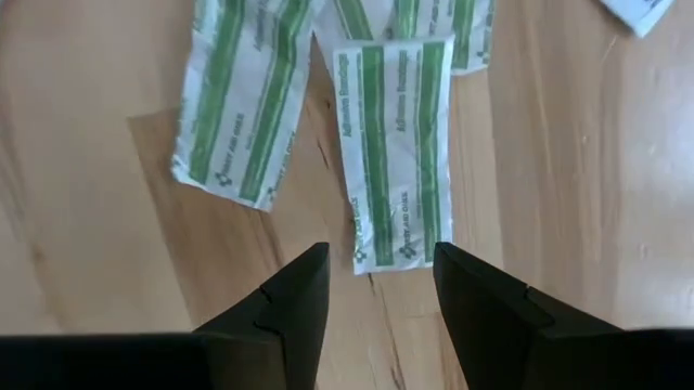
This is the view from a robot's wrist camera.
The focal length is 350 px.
The green-and-white strip packet at pixel (392, 79) lies ahead of the gripper tips, along the gripper axis, by 3.7 cm.
Measured left/right from the fingertips, the green-and-white strip packet at pixel (392, 79) sits 0.4 cm right.
For the jaws to point directly at the green-and-white strip packet at pixel (392, 79), the camera frame direction is up.
